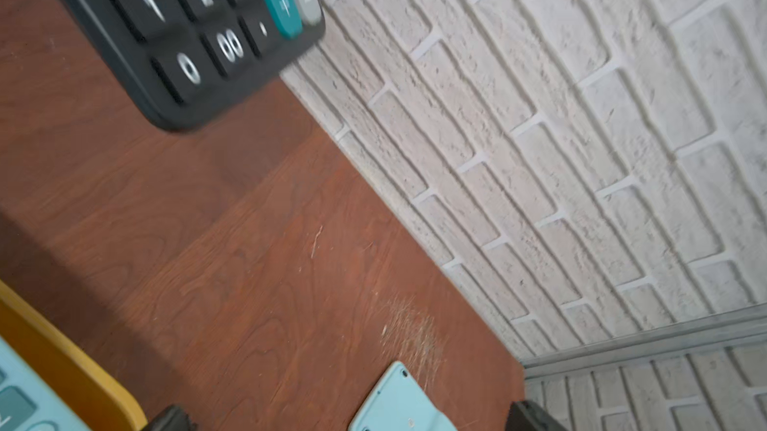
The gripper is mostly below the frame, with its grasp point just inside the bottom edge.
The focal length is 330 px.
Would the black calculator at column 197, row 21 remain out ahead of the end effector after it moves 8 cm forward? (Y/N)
Y
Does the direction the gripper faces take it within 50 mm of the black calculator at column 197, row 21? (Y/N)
N
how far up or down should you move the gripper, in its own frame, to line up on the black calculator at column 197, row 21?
10.1 cm up
